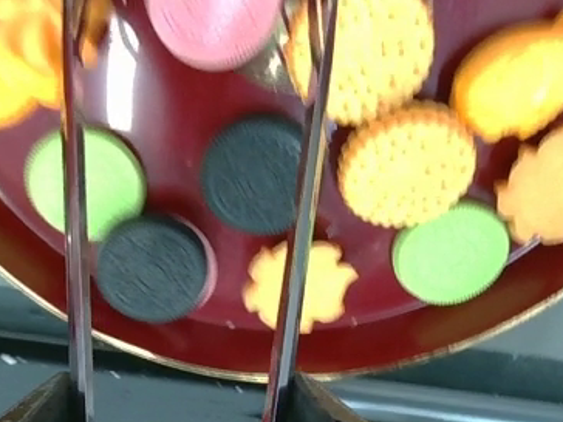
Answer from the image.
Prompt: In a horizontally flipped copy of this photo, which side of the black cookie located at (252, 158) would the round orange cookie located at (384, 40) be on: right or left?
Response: left

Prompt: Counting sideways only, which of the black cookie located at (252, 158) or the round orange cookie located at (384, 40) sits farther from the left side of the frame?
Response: the round orange cookie

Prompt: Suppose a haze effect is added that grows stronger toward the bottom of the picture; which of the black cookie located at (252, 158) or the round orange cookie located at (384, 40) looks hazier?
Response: the black cookie

